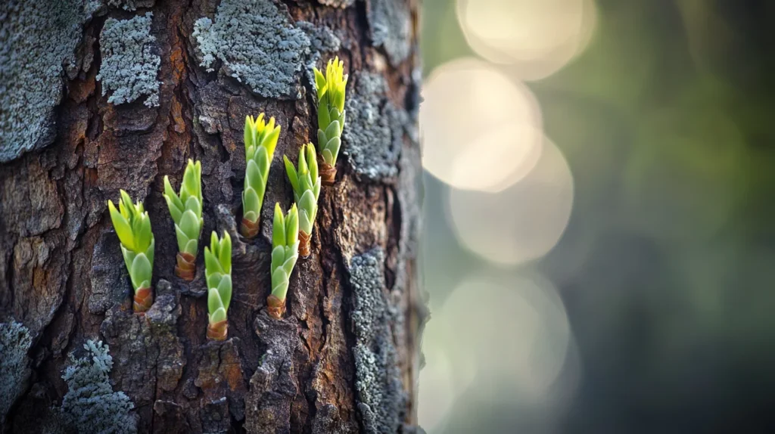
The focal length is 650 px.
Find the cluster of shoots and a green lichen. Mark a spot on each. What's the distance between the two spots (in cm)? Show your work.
Cluster of shoots: pixel (330, 116), depth: about 21.4 cm
Green lichen: pixel (129, 60), depth: about 20.3 cm
Offset in the image plane: about 6.3 cm
Depth offset = 21.4 - 20.3 = 1.1 cm
Distance = sqrt(offset in the image plane^2 + depth offset^2) = sqrt(6.3^2 + 1.1^2) = 6.4 cm
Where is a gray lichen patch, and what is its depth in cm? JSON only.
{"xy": [373, 128], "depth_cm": 23.3}
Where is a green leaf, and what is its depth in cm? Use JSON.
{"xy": [121, 227], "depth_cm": 18.9}
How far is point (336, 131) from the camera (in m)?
0.214
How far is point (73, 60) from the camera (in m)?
0.204
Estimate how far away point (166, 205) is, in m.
0.200
